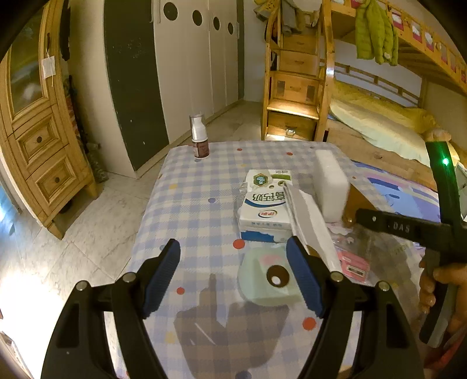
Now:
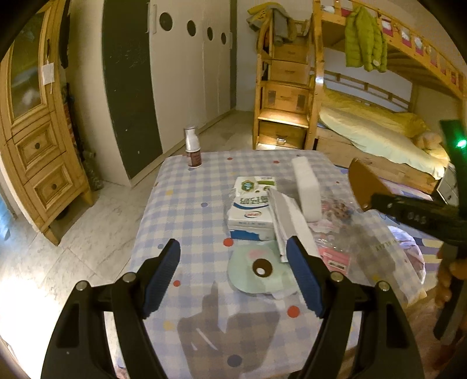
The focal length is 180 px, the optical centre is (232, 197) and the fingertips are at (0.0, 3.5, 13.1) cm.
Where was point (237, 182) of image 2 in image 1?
[249, 176]
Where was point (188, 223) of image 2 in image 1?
[193, 222]
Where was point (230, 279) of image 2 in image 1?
[241, 287]
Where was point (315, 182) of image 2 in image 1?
[343, 177]
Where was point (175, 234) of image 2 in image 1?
[179, 234]
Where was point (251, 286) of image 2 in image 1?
[264, 297]
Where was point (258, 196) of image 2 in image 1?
[272, 191]
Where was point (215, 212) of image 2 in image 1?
[224, 209]
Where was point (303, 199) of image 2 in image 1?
[326, 196]
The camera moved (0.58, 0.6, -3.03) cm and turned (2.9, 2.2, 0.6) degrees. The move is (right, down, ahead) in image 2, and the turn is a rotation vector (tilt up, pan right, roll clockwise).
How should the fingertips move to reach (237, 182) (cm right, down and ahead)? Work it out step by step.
Same point in image 1: (249, 176)
Lens distortion: small
Without the rotation = (249, 176) rotated by (-2.9, -2.2, -0.6) degrees = (242, 185)
Parallax in x = 242 − 237 = 5 px, too small to triangulate
Depth by eye ≈ 29.6 cm
Right of the camera = (x − centre x) × depth / focal length = (237 − 232) × 29.6 / 180 = 0.8 cm
Down from the camera = (y − centre y) × depth / focal length = (182 − 197) × 29.6 / 180 = -2.5 cm
From the fingertips = (right, down, depth) − fingertips = (0.8, -2.5, 29.6) − (0.0, 3.5, 13.1) = (0.8, -6.0, 16.5) cm
Would the fingertips close on that exact spot? no
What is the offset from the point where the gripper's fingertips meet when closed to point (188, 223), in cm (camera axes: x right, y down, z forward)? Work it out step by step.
Same point in image 1: (193, 222)
Lens distortion: small
Without the rotation = (193, 222) rotated by (-2.9, -2.2, -0.6) degrees = (186, 232)
Parallax in y = 232 − 223 = 9 px, too small to triangulate
Depth by eye ≈ 27.1 cm
Right of the camera ≈ -6.9 cm
Down from the camera ≈ 4.1 cm
From the fingertips = (right, down, depth) − fingertips = (-6.9, 4.1, 27.1) − (0.0, 3.5, 13.1) = (-6.9, 0.6, 14.0) cm
Would the fingertips close on that exact spot? no
